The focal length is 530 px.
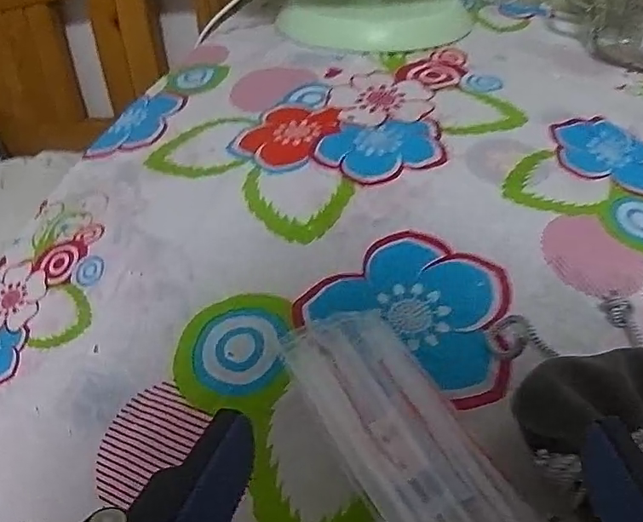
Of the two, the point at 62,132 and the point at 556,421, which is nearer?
the point at 556,421

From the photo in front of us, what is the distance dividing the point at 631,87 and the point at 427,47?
16.8 cm

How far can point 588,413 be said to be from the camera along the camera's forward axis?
0.425 ft

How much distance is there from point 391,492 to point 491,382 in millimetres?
61

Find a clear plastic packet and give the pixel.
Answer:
[410,450]

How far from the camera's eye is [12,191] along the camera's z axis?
0.473 meters

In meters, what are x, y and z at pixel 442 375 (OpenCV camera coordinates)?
(0.043, 0.042, 0.183)

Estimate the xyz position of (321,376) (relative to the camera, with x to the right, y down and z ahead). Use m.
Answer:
(0.000, 0.035, 0.159)

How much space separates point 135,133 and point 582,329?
0.284 m

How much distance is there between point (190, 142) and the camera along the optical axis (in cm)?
30.6

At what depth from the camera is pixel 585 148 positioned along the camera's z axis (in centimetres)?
28.2

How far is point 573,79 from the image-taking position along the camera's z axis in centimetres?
35.3

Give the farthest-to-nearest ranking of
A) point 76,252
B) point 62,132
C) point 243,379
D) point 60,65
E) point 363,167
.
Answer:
point 62,132 > point 60,65 > point 363,167 > point 76,252 > point 243,379

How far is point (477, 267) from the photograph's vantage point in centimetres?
21.9

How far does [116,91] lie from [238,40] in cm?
32.0

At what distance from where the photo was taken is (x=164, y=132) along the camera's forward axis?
1.045 feet

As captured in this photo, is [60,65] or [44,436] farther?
[60,65]

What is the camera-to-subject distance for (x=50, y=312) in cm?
21.9
